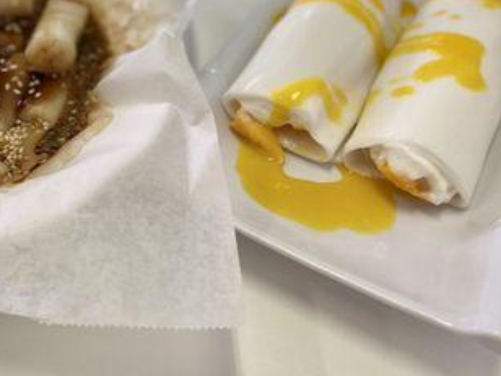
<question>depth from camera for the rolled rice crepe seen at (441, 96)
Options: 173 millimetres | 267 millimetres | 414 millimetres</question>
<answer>414 millimetres</answer>
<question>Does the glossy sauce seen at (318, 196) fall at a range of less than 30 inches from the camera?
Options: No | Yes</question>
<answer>Yes</answer>
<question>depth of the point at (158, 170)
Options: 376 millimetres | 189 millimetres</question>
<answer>376 millimetres</answer>
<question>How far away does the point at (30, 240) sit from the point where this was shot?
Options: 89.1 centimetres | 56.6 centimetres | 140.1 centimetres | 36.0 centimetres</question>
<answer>36.0 centimetres</answer>
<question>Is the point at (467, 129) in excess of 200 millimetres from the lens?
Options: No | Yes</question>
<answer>Yes</answer>
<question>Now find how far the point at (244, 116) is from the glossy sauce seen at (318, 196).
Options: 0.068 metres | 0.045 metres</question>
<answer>0.045 metres</answer>
